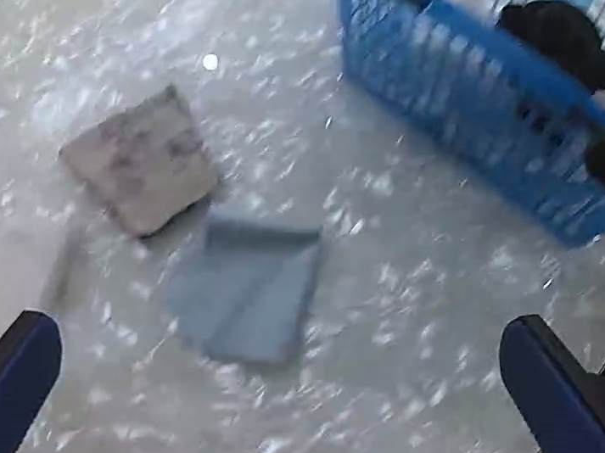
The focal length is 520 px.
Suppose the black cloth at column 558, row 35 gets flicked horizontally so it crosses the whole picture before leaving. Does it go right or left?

left

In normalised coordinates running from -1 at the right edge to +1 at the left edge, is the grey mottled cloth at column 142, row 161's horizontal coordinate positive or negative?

positive

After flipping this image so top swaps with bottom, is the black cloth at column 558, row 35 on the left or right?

right

